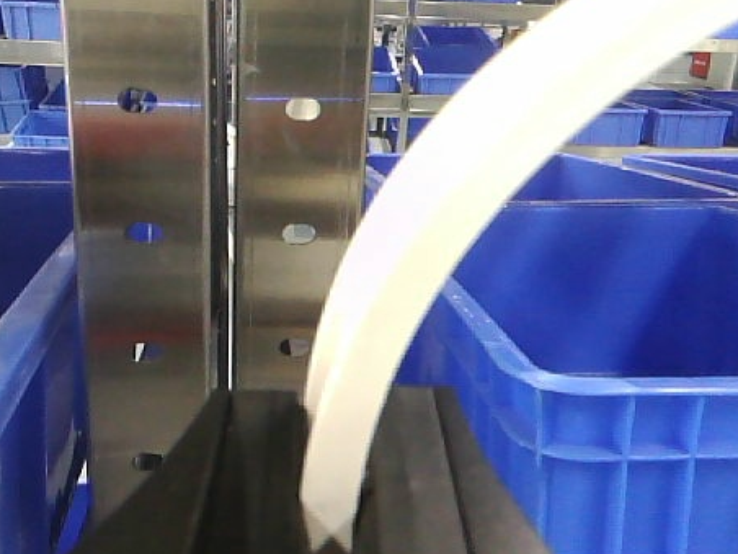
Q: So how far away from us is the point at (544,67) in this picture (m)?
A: ~0.087 metres
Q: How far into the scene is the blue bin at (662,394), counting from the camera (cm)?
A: ~31.2 centimetres
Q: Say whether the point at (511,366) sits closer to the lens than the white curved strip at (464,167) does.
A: No
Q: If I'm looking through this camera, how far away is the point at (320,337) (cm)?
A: ~10.1 centimetres
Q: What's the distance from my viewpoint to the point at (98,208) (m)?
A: ~0.281 metres
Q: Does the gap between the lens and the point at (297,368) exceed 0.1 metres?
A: Yes
